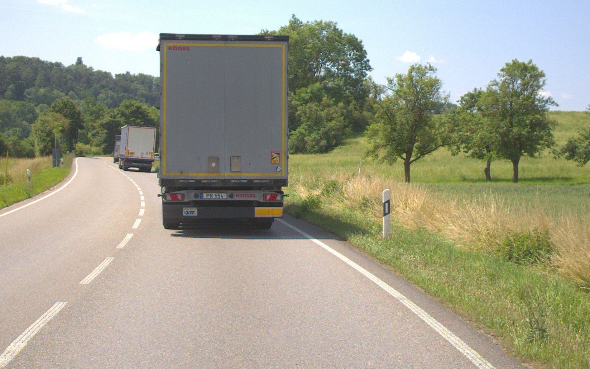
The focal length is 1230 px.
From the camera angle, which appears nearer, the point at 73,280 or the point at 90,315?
the point at 90,315

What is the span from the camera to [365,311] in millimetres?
12481

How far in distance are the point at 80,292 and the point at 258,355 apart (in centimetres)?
483

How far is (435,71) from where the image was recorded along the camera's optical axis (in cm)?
6198

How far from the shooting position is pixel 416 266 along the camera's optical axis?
56.6 feet

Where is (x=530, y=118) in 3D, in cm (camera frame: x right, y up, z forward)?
(1149, 320, 5990)

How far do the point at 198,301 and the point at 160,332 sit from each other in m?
2.18

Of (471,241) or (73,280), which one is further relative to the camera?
(471,241)

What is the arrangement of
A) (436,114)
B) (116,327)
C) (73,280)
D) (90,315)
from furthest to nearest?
1. (436,114)
2. (73,280)
3. (90,315)
4. (116,327)

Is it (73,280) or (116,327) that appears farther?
(73,280)

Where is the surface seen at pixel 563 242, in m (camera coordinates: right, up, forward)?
(3.61, -0.78, 16.58)

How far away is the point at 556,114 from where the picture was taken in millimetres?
59331

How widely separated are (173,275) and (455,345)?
6.69 meters

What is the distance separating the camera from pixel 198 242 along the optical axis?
74.0 feet

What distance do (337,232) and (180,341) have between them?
15712 millimetres

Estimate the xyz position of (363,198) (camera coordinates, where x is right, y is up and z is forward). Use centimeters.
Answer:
(184, -38, 3302)

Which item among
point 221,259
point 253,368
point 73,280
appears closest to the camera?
point 253,368

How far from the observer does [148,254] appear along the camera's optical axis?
19542mm

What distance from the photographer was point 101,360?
936 cm

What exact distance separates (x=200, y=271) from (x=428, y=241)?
5.06m

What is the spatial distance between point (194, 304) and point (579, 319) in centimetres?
400

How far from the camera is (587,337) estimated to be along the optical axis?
410 inches

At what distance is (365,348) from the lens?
32.9 feet
